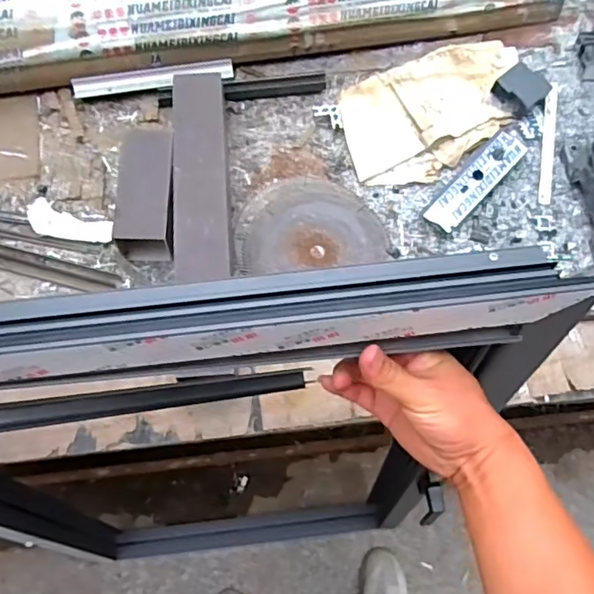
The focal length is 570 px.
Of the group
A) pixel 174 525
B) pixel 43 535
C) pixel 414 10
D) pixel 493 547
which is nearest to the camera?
pixel 493 547

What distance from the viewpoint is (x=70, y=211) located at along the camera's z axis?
956 mm

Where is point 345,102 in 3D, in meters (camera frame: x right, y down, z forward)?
(0.088, -0.347, 1.045)

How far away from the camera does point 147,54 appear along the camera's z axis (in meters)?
1.002

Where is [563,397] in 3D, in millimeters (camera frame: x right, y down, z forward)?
(389, 148, 817)

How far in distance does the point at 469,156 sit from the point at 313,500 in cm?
90.7

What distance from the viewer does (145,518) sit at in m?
1.393

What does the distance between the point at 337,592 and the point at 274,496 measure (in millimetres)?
273

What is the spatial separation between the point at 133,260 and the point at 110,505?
2.540 ft

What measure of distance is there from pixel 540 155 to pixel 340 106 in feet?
1.173

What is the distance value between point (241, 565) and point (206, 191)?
3.122ft

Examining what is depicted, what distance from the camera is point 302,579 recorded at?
134.4 centimetres

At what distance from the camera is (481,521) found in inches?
16.03

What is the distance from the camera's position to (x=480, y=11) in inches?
40.75

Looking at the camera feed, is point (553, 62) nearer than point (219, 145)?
No

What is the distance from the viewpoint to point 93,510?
1.389 metres

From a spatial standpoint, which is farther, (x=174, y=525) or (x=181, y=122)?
(x=174, y=525)

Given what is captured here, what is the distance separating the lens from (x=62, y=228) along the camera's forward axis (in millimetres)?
942

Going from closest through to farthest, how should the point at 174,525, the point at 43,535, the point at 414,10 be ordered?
the point at 414,10
the point at 43,535
the point at 174,525

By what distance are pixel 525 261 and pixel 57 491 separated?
4.576 feet

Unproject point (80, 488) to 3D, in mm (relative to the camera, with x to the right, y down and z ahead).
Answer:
(-544, 484, 1416)

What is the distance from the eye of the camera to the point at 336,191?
995 mm
